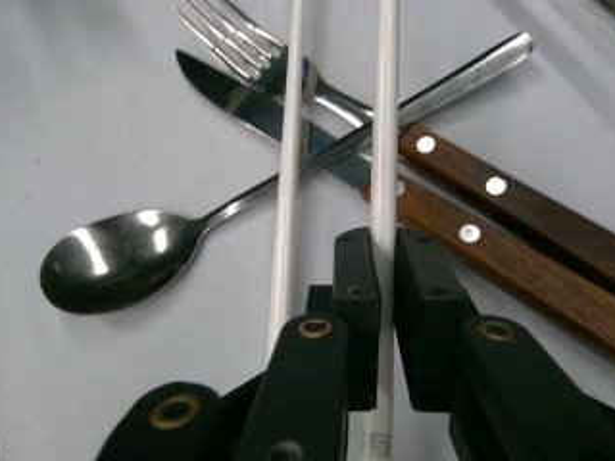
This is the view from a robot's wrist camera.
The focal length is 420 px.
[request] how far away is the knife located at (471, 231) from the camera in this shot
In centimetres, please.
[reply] 12.3
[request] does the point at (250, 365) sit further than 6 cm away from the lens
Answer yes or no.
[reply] yes
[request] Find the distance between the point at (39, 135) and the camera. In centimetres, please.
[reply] 18.5
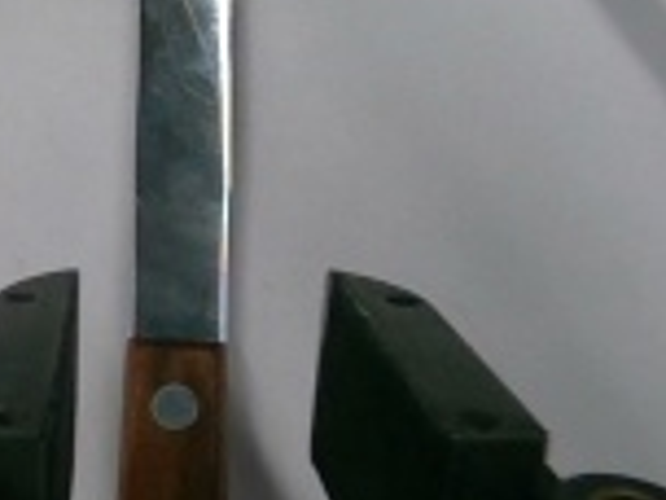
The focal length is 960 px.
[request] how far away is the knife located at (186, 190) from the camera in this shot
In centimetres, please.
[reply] 13.5
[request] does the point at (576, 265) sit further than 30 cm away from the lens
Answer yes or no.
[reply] no
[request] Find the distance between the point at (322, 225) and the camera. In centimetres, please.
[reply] 14.1
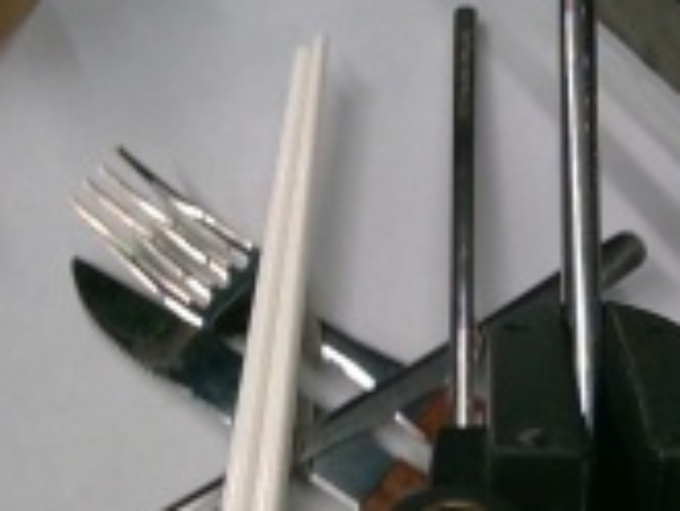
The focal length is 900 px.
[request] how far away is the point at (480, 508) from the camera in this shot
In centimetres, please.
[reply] 6.4
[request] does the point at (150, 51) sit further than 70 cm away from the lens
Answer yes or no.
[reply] no
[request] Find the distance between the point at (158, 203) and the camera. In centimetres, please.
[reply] 24.7
